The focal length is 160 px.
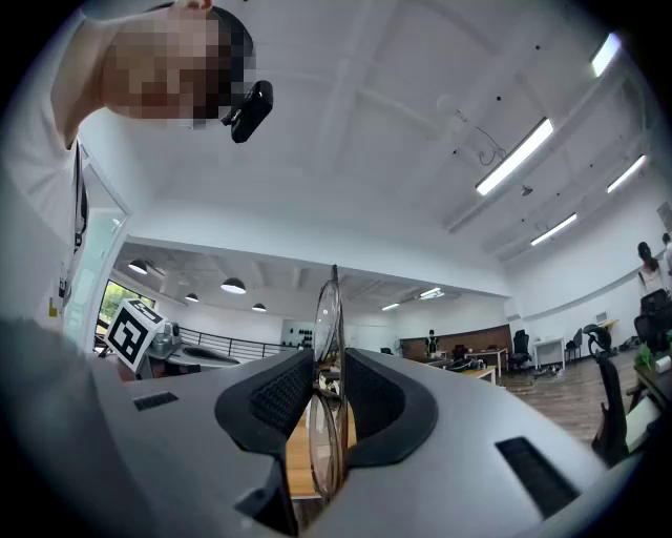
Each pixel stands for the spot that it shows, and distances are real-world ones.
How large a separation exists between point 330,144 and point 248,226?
1605mm

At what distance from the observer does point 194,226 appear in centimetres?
152.6

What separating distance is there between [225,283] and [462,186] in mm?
4796

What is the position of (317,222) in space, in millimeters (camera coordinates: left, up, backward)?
(232, 612, -2045)

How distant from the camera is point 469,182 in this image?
2.094 meters

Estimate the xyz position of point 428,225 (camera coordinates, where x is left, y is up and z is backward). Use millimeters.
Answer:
(-1877, 867, -2868)

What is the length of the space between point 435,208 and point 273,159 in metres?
3.068

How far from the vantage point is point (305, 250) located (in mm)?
1826

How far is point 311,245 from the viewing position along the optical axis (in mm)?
1878

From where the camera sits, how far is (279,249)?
1.739 metres

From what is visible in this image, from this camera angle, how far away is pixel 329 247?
1.940m

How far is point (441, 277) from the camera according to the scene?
7.830ft

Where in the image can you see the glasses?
(328, 314)

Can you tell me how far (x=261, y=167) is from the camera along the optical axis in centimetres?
215.4

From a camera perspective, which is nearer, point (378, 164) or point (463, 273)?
point (378, 164)

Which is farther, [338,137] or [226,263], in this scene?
[226,263]

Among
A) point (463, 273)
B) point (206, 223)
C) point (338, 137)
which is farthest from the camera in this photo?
point (463, 273)

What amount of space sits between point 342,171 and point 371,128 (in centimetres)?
79.1
